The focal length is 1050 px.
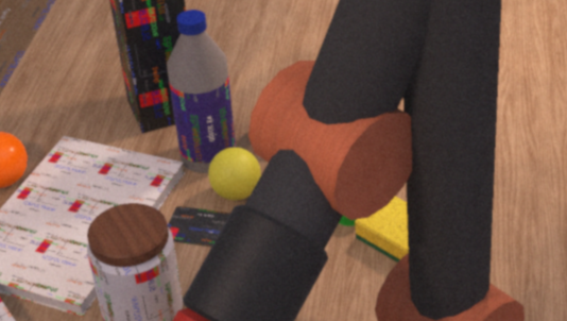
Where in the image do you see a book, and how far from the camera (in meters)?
(58, 219), 1.117 meters

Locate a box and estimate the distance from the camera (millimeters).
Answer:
(145, 27), 1166 millimeters

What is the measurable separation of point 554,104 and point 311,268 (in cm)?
66.1

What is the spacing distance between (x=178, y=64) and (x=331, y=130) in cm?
47.0

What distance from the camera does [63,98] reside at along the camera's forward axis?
131.6 centimetres

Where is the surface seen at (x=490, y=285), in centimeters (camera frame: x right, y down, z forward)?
(15.8, 9.5, 81.4)

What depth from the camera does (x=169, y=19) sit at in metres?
1.171

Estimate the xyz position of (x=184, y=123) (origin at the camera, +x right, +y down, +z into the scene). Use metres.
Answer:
(-0.109, -0.040, 1.151)

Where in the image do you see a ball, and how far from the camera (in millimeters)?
[234, 173], 1112 millimeters

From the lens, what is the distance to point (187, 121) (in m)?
1.146

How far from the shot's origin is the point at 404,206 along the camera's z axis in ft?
3.578

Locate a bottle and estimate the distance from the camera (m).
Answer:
[200, 94], 1.118 m

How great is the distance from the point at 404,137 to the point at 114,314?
0.409m

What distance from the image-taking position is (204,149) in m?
1.166

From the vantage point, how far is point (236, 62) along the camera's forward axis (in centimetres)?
135.8

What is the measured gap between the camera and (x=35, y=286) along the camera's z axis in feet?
3.417

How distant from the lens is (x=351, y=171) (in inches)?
26.38
